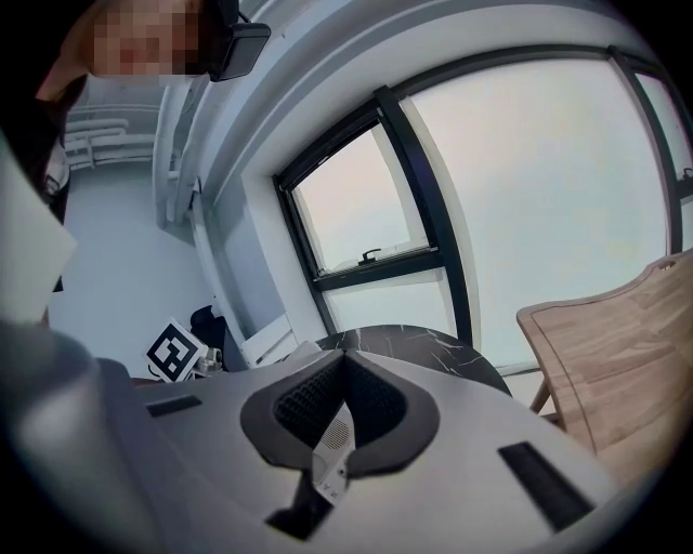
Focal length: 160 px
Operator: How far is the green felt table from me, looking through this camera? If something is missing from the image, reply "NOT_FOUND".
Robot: NOT_FOUND
Operator: How do the spot at (475,206) and the table compare, which is closer to the camera? If something is missing from the image, reply "NOT_FOUND".
Robot: the table
